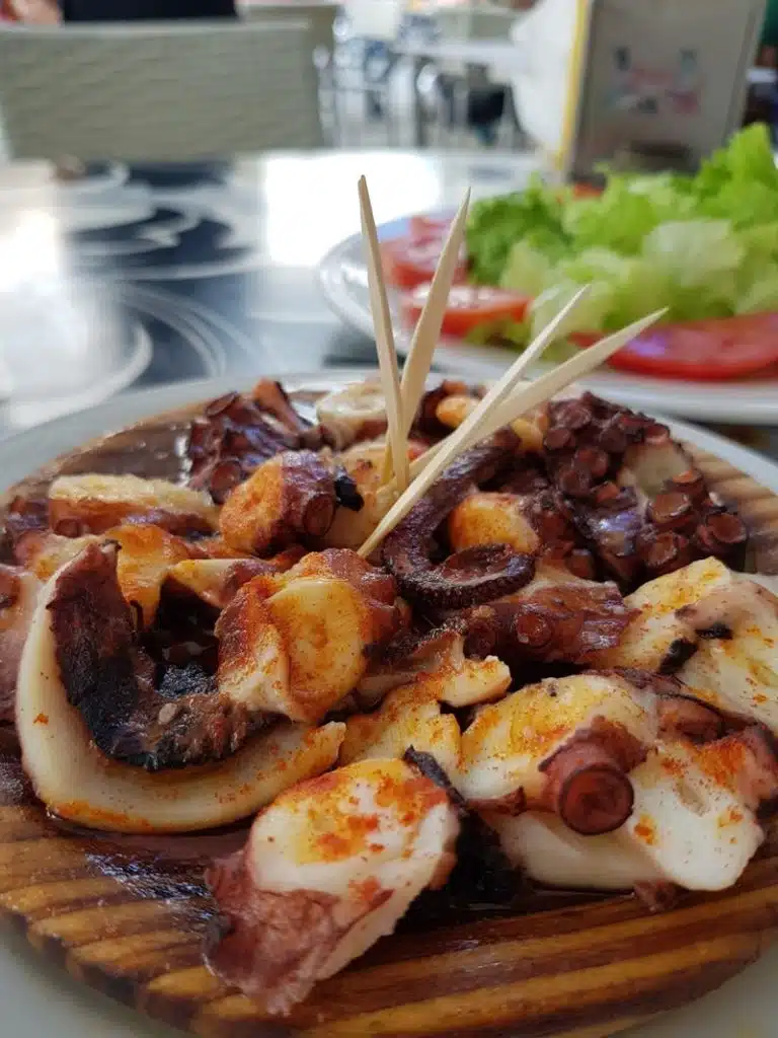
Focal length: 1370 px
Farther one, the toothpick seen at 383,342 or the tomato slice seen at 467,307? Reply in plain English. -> The farther one is the tomato slice.
